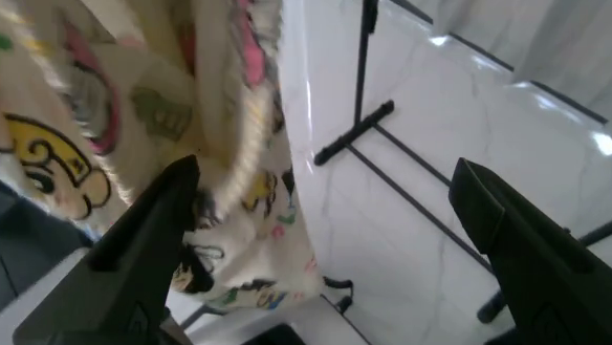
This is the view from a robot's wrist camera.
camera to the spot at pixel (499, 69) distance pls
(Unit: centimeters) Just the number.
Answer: 143
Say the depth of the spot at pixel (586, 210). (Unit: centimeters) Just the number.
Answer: 111
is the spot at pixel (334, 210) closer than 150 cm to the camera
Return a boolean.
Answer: True
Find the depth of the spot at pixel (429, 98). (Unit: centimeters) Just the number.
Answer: 139
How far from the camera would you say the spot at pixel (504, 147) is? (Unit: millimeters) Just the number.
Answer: 1253
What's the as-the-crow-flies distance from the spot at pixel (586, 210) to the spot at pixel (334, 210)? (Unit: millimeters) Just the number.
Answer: 823
